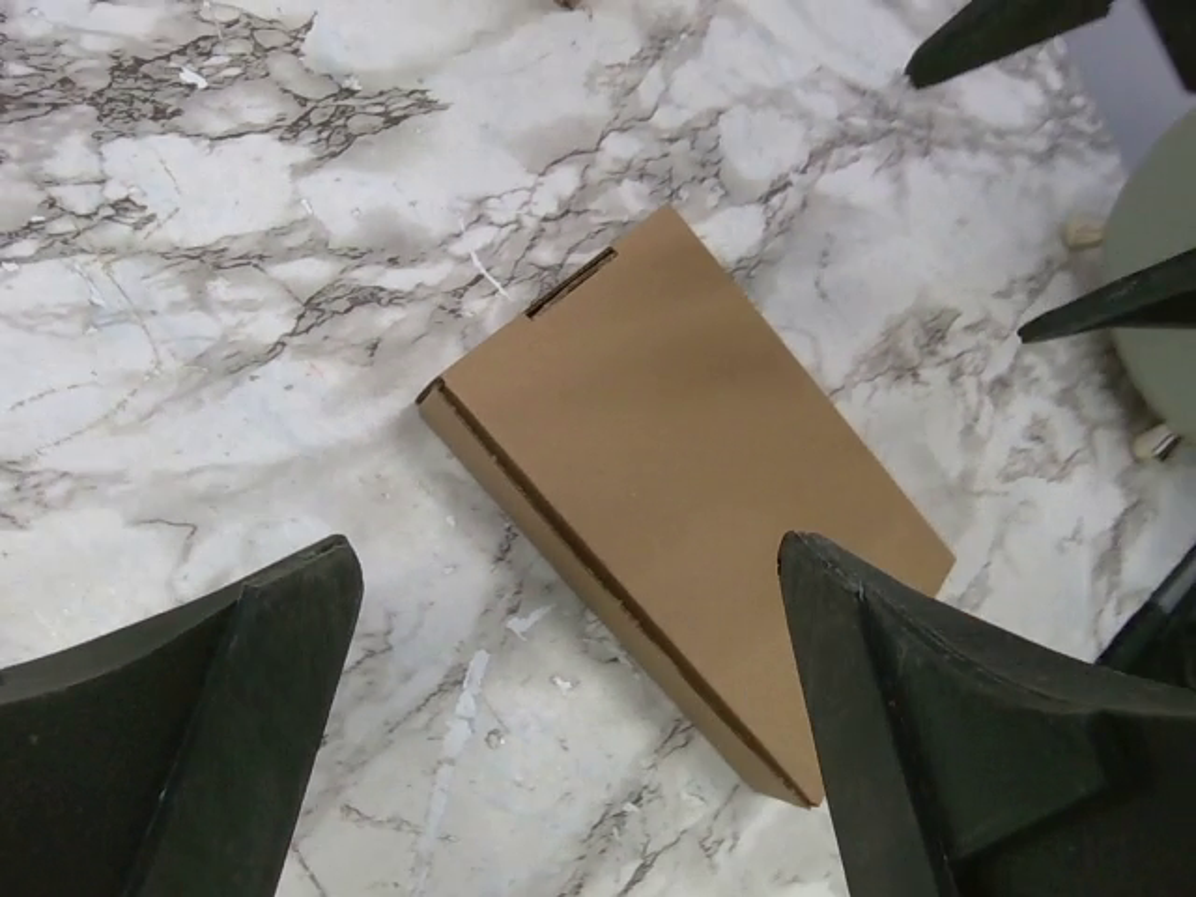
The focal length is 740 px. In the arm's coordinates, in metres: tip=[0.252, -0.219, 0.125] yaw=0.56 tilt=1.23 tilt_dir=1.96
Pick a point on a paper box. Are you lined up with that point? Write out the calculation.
Paper box: at (683, 468)
Where the gripper would land, going straight down: (432, 608)
Gap right in the image ≈ 0.080 m
Gap up in the image ≈ 0.050 m
Image right, in the arm's axes = (cos(yaw), sin(yaw)) = (cos(0.56), sin(0.56)) = (0.847, 0.531)
Image up, in the arm's axes = (-sin(yaw), cos(yaw)) = (-0.531, 0.847)
Move = gap right × image right + gap up × image up = 0.080 × (0.847, 0.531) + 0.050 × (-0.531, 0.847) = (0.041, 0.085) m
Target = tip + move = (0.252, -0.219) + (0.041, 0.085) = (0.293, -0.134) m
Length of the move = √(0.041² + 0.085²) = 0.094 m
Lined up (within 0.02 m)? 0.094 ≥ 0.02, so no
